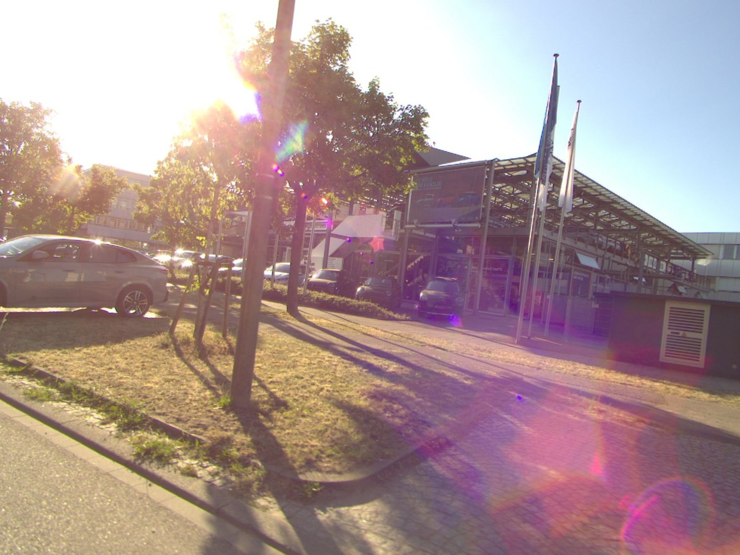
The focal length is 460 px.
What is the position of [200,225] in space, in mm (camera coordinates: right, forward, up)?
(-8460, 23404, 2522)

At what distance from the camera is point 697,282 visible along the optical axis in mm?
42980

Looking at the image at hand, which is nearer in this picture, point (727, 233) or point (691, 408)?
point (691, 408)

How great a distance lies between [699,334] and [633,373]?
285 cm

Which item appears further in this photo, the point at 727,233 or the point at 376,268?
the point at 727,233

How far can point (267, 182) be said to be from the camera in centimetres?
449

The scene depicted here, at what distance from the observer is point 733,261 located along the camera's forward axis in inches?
1964

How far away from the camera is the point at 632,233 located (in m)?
36.2

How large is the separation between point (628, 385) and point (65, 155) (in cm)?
3021

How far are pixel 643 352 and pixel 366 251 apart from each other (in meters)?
22.6

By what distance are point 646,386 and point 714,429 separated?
2.68 m

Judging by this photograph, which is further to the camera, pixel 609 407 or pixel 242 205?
pixel 242 205

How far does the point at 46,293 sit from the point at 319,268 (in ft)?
63.8

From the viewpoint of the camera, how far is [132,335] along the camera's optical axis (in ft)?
26.6

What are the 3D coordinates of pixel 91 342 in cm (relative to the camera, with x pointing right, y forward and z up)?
(-416, 707, -93)

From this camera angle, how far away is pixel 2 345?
6.40 meters

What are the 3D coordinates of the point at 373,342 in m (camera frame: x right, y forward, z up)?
(0.10, 10.44, -1.44)

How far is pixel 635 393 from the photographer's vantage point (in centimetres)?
747

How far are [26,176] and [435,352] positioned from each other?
82.1 ft

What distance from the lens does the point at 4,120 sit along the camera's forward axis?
2549cm

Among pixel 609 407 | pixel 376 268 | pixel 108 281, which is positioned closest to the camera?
pixel 609 407

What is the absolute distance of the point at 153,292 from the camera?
34.8 feet

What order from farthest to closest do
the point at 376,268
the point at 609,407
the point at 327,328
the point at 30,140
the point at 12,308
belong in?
the point at 376,268
the point at 30,140
the point at 327,328
the point at 12,308
the point at 609,407
